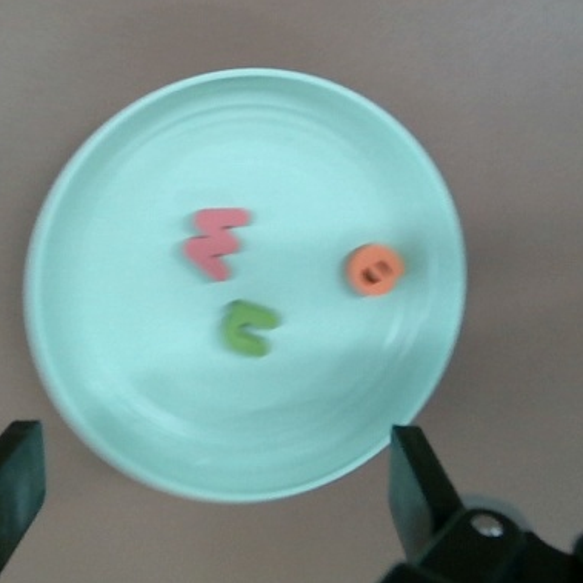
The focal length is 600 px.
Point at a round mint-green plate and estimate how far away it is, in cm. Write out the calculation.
Location: (117, 374)
Edge pixels: (25, 286), (465, 286)
Span in the image = 465 - 25 = 440 px
Physical span: about 20.1 cm
Distance = focal length * physical span / span in the image = 600 * 20.1 / 440 = 27.4 cm
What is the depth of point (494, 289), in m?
0.316
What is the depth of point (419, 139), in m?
0.301
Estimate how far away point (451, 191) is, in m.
0.307
